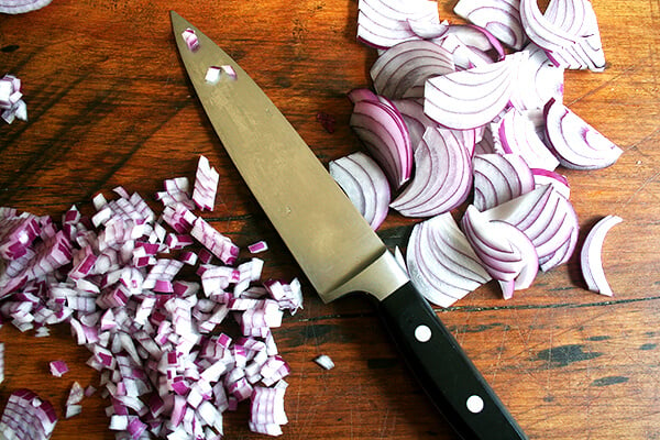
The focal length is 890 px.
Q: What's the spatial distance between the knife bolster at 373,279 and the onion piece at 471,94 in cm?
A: 12.3 centimetres
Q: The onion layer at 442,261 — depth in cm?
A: 50.7 centimetres
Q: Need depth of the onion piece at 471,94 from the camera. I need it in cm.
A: 51.3 centimetres
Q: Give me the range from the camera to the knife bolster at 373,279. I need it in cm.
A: 48.3 centimetres
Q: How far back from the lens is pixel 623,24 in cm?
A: 55.5 centimetres
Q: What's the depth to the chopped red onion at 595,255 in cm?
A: 51.4 centimetres
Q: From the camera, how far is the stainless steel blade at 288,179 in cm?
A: 50.2 centimetres
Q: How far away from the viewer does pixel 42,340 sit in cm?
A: 49.0 centimetres
